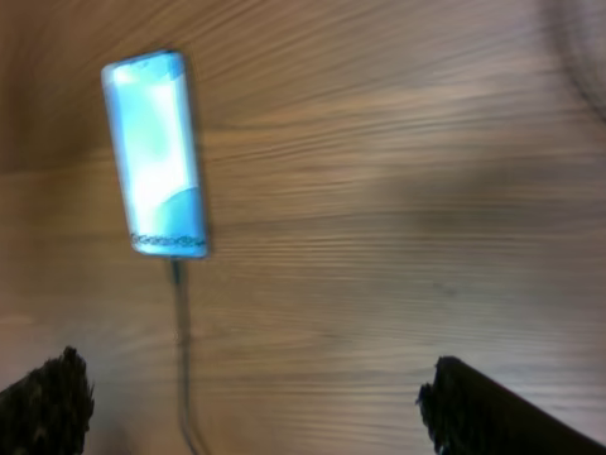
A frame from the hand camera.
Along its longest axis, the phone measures 158mm.
